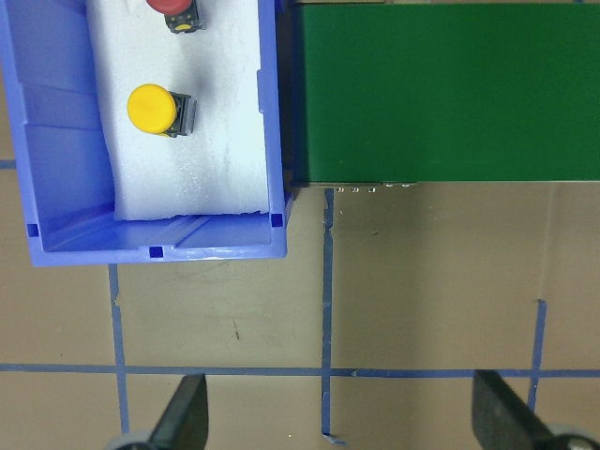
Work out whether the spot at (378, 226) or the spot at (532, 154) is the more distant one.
spot at (378, 226)
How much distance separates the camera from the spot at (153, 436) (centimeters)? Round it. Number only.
11
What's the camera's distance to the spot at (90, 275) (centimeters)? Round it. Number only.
49
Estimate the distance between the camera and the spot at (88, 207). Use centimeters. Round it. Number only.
40
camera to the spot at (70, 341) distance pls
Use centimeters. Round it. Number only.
51
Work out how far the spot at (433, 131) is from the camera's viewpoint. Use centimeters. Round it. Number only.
38
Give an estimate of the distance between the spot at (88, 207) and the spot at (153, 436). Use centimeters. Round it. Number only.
34
